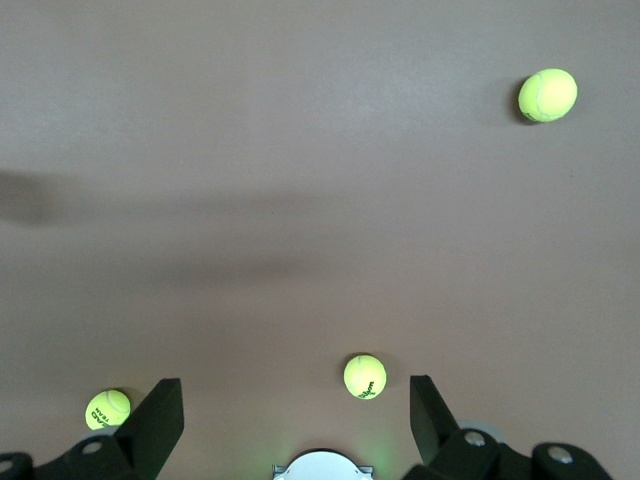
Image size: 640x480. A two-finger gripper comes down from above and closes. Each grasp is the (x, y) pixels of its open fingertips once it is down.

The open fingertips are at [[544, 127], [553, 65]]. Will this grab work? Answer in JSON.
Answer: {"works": true}

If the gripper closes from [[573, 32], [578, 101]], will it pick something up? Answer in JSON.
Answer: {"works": false, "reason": "misses"}

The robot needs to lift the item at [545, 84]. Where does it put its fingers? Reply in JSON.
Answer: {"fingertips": [[541, 63], [544, 129]]}

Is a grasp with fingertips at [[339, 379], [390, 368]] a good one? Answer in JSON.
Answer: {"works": true}

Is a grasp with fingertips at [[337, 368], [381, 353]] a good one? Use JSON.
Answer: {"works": false, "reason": "slips"}

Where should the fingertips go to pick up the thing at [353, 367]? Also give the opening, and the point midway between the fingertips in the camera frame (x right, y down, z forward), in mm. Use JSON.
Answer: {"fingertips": [[339, 376], [391, 371]], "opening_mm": 85, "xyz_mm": [69, 215, 628]}

